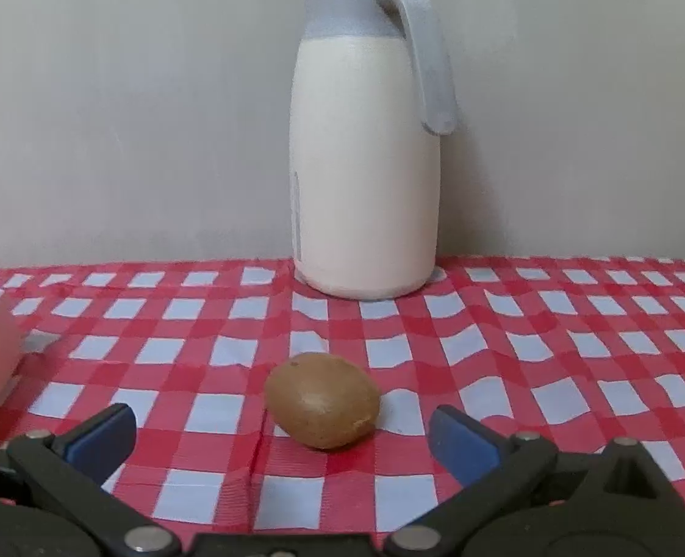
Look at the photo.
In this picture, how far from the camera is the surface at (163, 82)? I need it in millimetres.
The range from the camera to the surface at (163, 82) is 413 millimetres.
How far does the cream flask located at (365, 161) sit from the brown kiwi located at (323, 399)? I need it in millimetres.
The Euclidean distance from the brown kiwi located at (323, 399) to the cream flask located at (365, 161) measures 181 millimetres.
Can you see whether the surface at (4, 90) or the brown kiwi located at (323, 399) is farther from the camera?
Measured from the camera, the farther of the surface at (4, 90) and the brown kiwi located at (323, 399) is the surface at (4, 90).
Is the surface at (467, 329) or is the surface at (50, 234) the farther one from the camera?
Measured from the camera, the farther of the surface at (467, 329) and the surface at (50, 234) is the surface at (50, 234).
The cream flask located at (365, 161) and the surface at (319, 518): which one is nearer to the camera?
Measured from the camera, the closer of the cream flask located at (365, 161) and the surface at (319, 518) is the surface at (319, 518).
